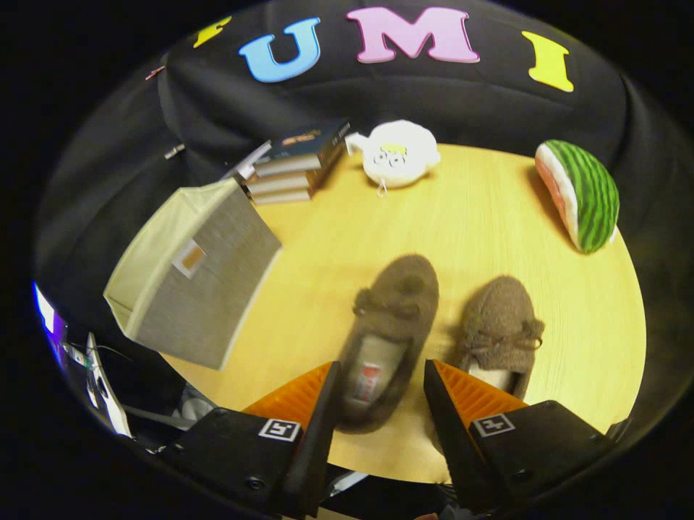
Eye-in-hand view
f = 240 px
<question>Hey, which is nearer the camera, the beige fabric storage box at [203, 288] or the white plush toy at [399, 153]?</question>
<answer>Should be the beige fabric storage box.</answer>
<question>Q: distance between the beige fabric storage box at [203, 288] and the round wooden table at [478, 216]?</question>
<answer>Just about 17.6 inches.</answer>
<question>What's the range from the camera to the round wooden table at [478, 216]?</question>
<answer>Approximately 14.1 inches.</answer>
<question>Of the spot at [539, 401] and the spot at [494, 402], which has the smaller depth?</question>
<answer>Should be the spot at [494, 402].</answer>
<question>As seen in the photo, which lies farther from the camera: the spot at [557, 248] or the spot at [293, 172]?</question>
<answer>That's the spot at [293, 172].</answer>
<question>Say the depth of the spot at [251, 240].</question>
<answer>I'd say 13.9 inches.</answer>
